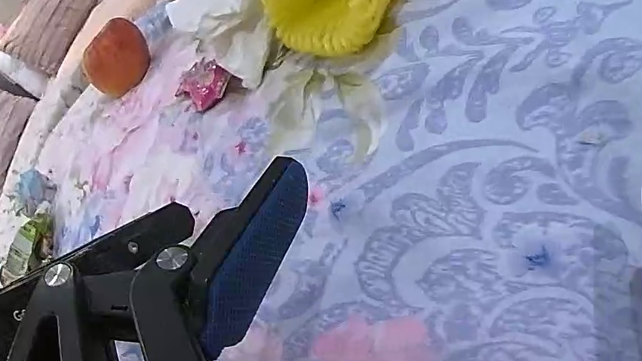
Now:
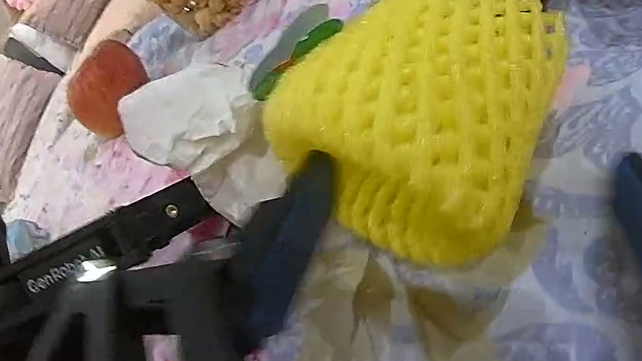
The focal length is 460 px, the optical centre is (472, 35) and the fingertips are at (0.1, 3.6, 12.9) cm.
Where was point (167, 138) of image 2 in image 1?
[198, 16]
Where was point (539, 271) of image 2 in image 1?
[398, 50]
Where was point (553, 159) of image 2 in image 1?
[408, 3]
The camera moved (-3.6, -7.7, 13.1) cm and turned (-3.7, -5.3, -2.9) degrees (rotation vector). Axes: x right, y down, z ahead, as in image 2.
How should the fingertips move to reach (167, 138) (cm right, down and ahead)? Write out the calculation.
In image 1: (198, 16)
Lens distortion: too large to triangulate
Depth ≈ 14.2 cm
Right of the camera ≈ -11.5 cm
Down from the camera ≈ 3.9 cm
From the fingertips = (right, down, depth) - fingertips = (-11.5, 3.9, 14.2) - (0.1, 3.6, 12.9) = (-11.6, 0.3, 1.3) cm
Would the fingertips close on that exact spot? no
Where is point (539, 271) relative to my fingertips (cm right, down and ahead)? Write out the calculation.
In image 1: (398, 50)
Lens distortion: too large to triangulate
Depth ≈ 11.6 cm
Right of the camera ≈ 1.9 cm
Down from the camera ≈ 6.6 cm
From the fingertips = (right, down, depth) - fingertips = (1.9, 6.6, 11.6) - (0.1, 3.6, 12.9) = (1.8, 3.0, -1.3) cm
Would the fingertips close on that exact spot? no
